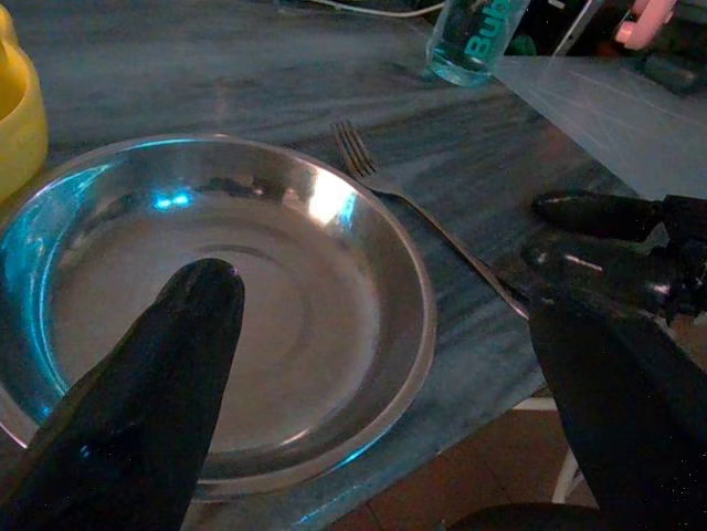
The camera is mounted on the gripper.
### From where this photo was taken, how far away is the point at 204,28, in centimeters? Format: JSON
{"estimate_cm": 34.8}

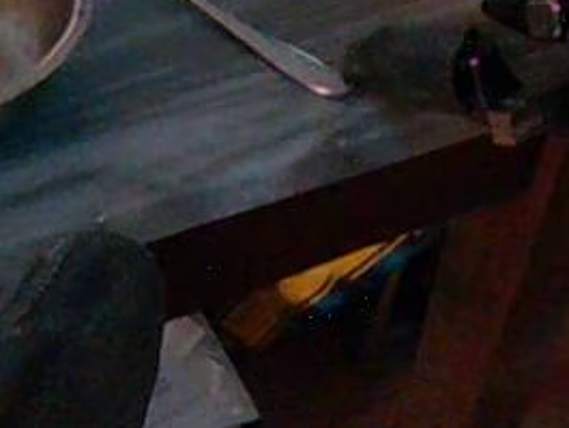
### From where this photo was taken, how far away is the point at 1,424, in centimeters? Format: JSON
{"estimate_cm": 6.8}

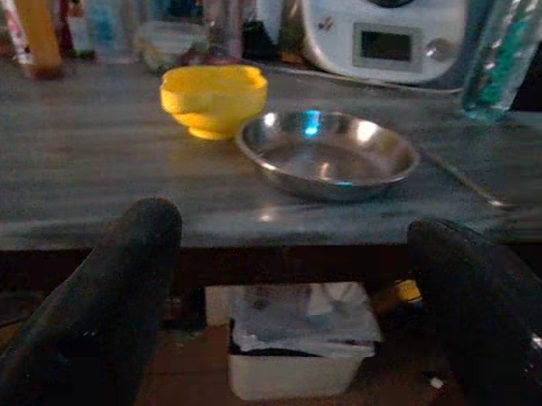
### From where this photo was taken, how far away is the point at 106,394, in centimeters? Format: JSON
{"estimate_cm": 6.2}

